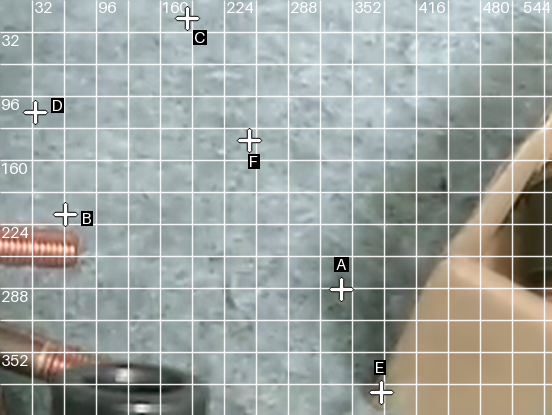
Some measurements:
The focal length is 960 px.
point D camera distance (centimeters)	27
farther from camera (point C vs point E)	point C
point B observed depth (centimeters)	25
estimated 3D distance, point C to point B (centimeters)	10
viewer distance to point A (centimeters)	24
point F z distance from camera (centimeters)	28
